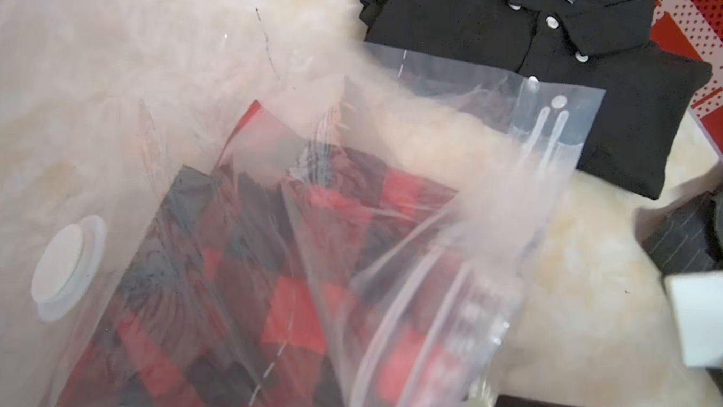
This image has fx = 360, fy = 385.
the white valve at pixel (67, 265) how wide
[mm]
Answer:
32 mm.
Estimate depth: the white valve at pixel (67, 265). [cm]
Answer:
20.9 cm.
